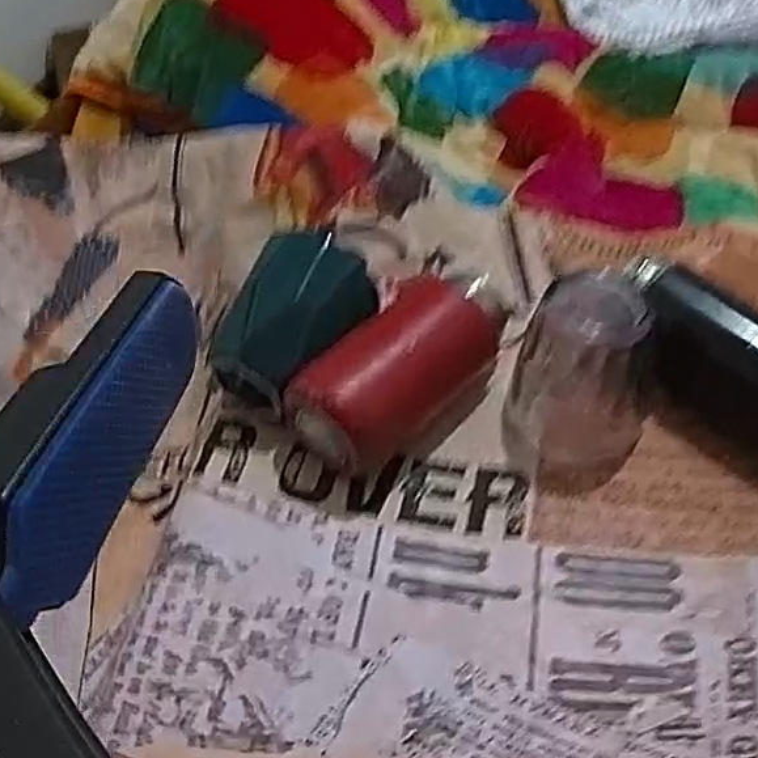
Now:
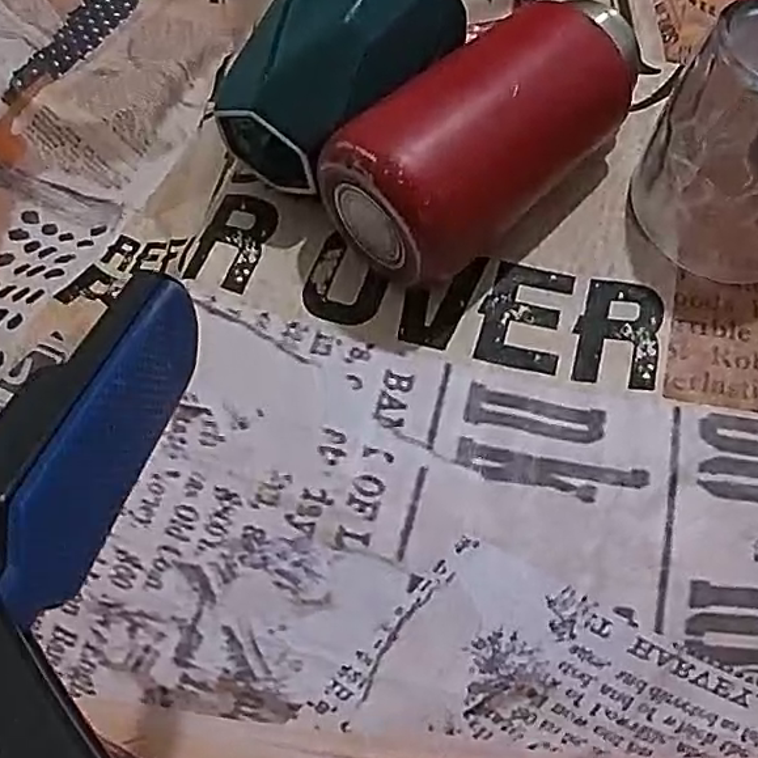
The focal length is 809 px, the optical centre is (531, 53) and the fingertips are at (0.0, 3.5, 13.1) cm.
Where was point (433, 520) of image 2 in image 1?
[376, 623]
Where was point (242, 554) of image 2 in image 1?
[250, 648]
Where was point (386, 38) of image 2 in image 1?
[325, 308]
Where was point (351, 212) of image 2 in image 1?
[307, 429]
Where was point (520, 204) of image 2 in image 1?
[424, 418]
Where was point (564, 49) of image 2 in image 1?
[446, 315]
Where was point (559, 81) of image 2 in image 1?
[444, 337]
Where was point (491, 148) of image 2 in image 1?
[400, 383]
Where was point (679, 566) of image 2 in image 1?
[543, 648]
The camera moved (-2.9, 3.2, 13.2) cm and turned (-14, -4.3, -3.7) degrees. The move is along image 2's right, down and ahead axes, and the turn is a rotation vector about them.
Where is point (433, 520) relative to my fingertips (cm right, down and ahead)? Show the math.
Match in image 1: (376, 623)
Lens distortion: too large to triangulate
Depth ≈ 20.3 cm
Right of the camera ≈ -2.8 cm
Down from the camera ≈ 13.4 cm
Offset = (right, down, depth) − fingertips = (-2.8, 13.4, 20.3) − (0.0, 3.5, 13.1) = (-2.8, 9.9, 7.2) cm
If I closed now, would that point be between the fingertips? no
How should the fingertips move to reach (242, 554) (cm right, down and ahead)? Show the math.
Match in image 1: (250, 648)
Lens distortion: too large to triangulate
Depth ≈ 18.6 cm
Right of the camera ≈ -8.2 cm
Down from the camera ≈ 14.2 cm
Offset = (right, down, depth) − fingertips = (-8.2, 14.2, 18.6) − (0.0, 3.5, 13.1) = (-8.2, 10.7, 5.5) cm
If I closed now, would that point be between the fingertips? no
